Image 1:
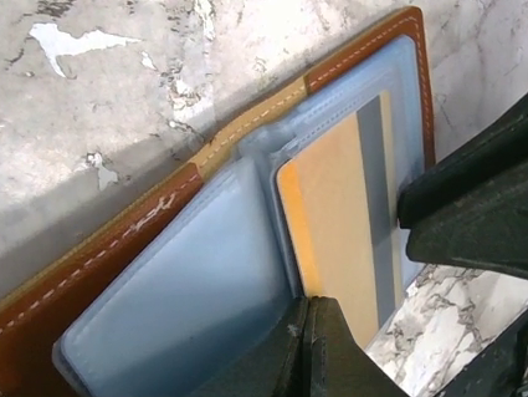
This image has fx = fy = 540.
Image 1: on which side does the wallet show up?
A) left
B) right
A) left

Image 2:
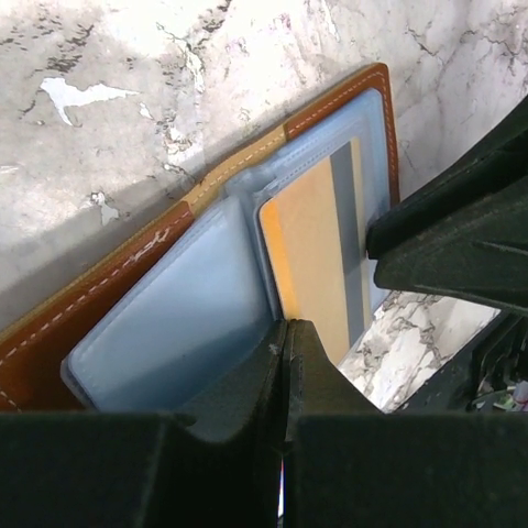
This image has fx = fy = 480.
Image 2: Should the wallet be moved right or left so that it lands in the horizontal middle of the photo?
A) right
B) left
A) right

